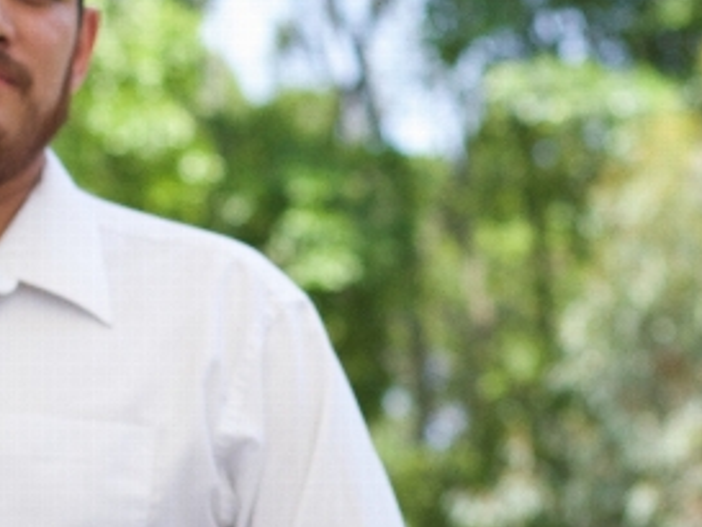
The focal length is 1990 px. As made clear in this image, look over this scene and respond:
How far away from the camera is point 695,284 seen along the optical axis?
13169mm

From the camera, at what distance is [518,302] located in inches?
729

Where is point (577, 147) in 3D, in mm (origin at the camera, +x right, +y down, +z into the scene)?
(1961, -1004, 17205)

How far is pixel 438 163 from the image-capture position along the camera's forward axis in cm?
1828

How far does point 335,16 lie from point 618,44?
2627mm

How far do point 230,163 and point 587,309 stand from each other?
3219 millimetres

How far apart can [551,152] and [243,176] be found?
4.37m

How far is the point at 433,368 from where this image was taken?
18009mm

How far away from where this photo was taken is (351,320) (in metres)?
16.1

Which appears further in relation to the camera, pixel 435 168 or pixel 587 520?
pixel 435 168

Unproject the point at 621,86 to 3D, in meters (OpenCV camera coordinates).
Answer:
(2.12, -1.39, 15.55)

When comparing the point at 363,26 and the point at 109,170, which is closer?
the point at 109,170

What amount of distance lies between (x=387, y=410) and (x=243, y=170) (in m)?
3.39

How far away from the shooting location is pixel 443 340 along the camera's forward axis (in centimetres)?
1794

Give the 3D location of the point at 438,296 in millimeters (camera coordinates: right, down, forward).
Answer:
(784, 299, 17812)

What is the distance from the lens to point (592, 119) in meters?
15.9

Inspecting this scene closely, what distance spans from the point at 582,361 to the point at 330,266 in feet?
7.06

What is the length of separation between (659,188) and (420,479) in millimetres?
4782

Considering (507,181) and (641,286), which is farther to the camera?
(507,181)

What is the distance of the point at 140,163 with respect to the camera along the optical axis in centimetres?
1366

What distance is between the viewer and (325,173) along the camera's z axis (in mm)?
15167
